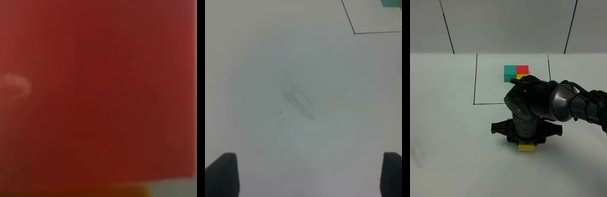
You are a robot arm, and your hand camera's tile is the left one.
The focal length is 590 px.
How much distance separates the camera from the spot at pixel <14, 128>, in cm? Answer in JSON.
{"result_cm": 10.7}

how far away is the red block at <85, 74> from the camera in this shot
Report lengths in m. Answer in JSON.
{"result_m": 0.107}

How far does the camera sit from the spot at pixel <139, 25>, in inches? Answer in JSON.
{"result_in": 4.2}

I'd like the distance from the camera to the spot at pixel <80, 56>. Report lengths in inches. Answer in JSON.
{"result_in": 4.2}

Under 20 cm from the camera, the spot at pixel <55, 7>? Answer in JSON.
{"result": true}

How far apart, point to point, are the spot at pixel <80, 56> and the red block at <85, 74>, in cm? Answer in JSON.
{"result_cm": 0.3}

